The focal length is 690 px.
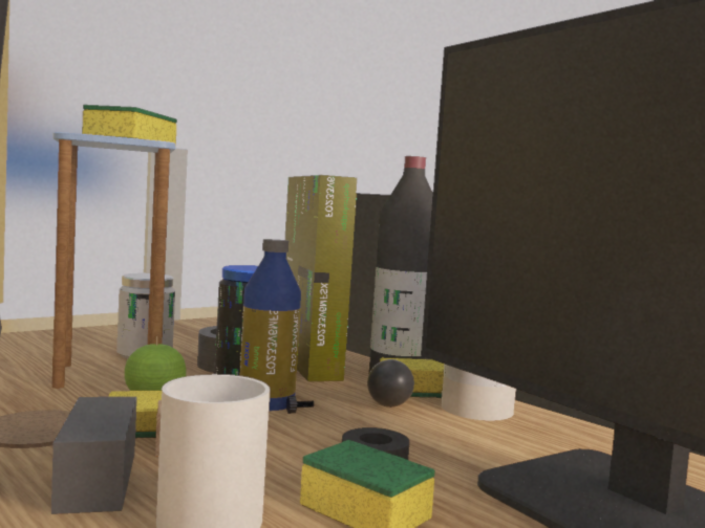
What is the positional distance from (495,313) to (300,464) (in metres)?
0.241

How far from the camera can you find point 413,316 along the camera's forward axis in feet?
3.039

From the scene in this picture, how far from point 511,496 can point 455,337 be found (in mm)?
208

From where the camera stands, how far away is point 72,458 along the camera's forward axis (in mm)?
510

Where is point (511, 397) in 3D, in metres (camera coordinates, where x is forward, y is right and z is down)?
(0.811, 0.189, 0.159)

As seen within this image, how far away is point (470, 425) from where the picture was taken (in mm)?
774

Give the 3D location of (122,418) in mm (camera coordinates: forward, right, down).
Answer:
(565, -187, 126)

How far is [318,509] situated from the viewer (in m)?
0.534

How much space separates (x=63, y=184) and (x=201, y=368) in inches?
12.00

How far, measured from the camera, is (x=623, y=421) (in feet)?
1.857

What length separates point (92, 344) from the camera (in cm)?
106.6

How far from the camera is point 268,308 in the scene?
0.774 meters

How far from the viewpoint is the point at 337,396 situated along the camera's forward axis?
86.0 cm

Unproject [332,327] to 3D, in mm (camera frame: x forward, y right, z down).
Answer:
(922, -27, 85)

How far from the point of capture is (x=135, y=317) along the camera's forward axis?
3.190ft
